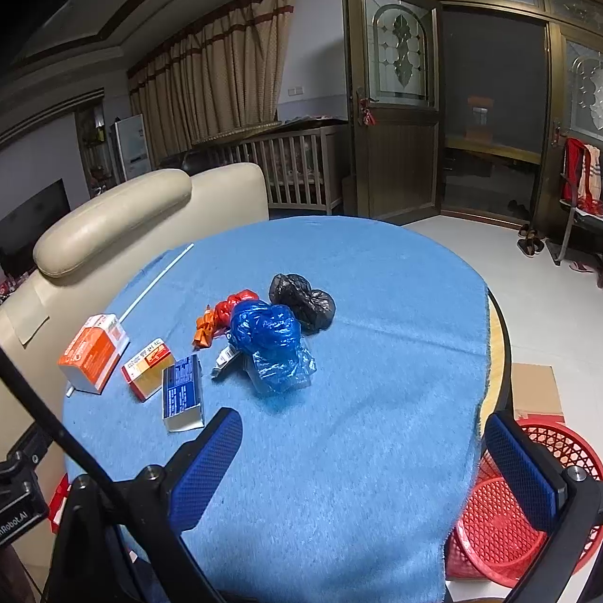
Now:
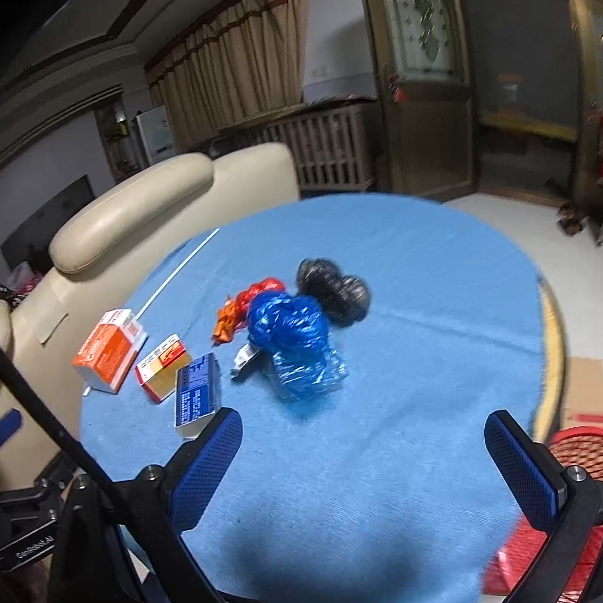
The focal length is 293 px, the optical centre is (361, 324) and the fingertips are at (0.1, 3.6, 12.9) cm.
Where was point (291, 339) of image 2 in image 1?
[269, 339]
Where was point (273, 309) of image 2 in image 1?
[254, 314]
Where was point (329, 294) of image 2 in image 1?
[299, 305]
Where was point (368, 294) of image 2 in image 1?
[333, 306]
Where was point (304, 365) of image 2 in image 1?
[279, 362]
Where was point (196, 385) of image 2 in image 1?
[182, 382]
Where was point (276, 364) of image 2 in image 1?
[256, 362]
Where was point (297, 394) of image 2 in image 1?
[273, 386]
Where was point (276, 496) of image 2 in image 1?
[256, 477]
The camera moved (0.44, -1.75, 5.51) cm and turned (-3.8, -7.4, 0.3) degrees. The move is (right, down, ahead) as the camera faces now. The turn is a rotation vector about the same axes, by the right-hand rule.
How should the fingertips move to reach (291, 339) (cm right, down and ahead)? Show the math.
Match in image 1: (269, 339)
Lens distortion: small
Corrected for the turn = (269, 339) rotated by (3.8, 7.4, -0.3) degrees = (309, 320)
Parallax in y = 320 − 339 = -19 px
Pixels from centre = 320 − 324 = -4 px
Depth = (focal length × move down − pixels from centre × move ahead) ÷ parallax = (293 × (-1.75) − (-4) × 5.51) ÷ (-19) = (-512.75 − (-22.04)) ÷ (-19) = -490.71 ÷ (-19) = 25.8 cm
Right of the camera ≈ -6.3 cm
Down from the camera ≈ 1.4 cm
Offset = (right, down, depth) − fingertips = (-6.3, 1.4, 25.8) − (0.1, 3.6, 12.9) = (-6.4, -2.2, 12.9) cm
Between the fingers? no
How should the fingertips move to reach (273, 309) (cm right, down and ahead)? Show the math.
Match in image 1: (254, 314)
Lens distortion: too large to triangulate
Depth by eye ≈ 27.9 cm
Right of the camera ≈ -8.6 cm
Down from the camera ≈ -1.5 cm
Offset = (right, down, depth) − fingertips = (-8.6, -1.5, 27.9) − (0.1, 3.6, 12.9) = (-8.7, -5.1, 15.0) cm
Between the fingers? no
